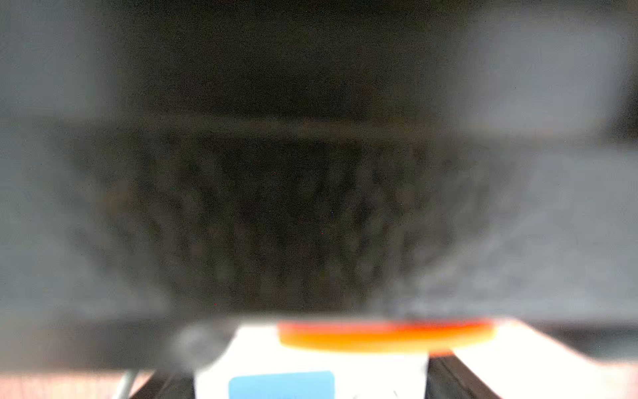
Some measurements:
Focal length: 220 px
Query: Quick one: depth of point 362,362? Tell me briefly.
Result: 3 inches, roughly.
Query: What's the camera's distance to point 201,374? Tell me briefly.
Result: About 3 inches.
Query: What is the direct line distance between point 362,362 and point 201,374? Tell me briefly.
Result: Around 2 inches.
